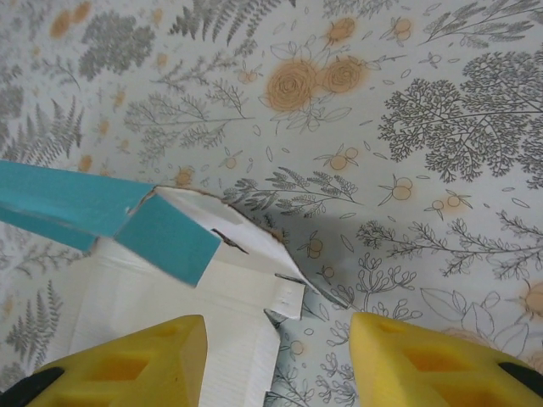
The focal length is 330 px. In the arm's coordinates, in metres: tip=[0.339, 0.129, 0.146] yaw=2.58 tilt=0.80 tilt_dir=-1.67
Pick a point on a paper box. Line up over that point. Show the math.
Paper box: pixel (176, 253)
Going straight down, the gripper lands at: (364, 307)
Offset right in the image ≈ -0.047 m
Offset up in the image ≈ 0.025 m
Image right, in the arm's axes = (cos(yaw), sin(yaw)) = (cos(2.58), sin(2.58)) = (-0.846, 0.533)
Image up, in the arm's axes = (-sin(yaw), cos(yaw)) = (-0.533, -0.846)
Move = offset right × image right + offset up × image up = -0.047 × (-0.846, 0.533) + 0.025 × (-0.533, -0.846) = (0.026, -0.046) m
Goal = tip + move = (0.339, 0.129) + (0.026, -0.046) = (0.365, 0.083) m
Distance to move = √(0.026² + (-0.046)²) = 0.053 m
Lined up before the move (within 0.02 m)? 0.053 ≥ 0.02, so no
